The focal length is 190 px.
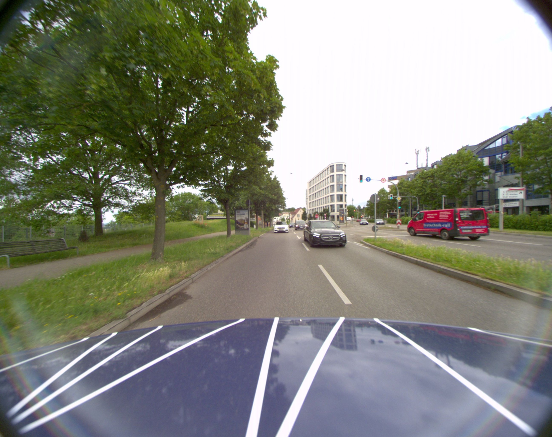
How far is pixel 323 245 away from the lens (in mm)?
10964

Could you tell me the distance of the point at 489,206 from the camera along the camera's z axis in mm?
38452

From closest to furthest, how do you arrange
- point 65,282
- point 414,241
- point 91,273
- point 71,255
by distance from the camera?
point 65,282 → point 91,273 → point 71,255 → point 414,241

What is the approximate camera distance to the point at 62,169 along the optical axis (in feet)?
32.5

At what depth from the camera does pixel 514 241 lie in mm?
12479

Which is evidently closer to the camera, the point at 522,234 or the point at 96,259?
the point at 96,259

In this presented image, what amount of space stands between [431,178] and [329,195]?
29334 mm

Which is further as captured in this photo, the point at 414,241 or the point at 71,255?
the point at 414,241

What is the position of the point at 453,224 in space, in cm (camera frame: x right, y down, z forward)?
(1039, 21, 1145)

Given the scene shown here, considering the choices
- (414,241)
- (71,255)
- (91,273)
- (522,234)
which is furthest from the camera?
(522,234)

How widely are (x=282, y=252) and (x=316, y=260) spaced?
287cm

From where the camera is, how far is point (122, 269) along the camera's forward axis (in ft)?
20.1

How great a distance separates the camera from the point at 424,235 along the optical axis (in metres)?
13.7

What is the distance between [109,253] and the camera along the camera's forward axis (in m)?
9.67

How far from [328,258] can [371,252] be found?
2794mm

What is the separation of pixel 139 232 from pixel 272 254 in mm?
12696

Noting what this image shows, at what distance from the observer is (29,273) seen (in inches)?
246

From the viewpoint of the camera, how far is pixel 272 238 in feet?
57.5

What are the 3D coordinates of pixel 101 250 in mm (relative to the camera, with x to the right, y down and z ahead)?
(-9506, 1608, 10483)

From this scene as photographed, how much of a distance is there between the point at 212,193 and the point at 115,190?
7.53m

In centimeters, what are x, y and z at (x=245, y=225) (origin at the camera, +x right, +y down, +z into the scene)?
(-285, 41, 1775)

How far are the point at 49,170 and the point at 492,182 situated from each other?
6067cm

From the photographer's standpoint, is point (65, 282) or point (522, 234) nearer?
point (65, 282)
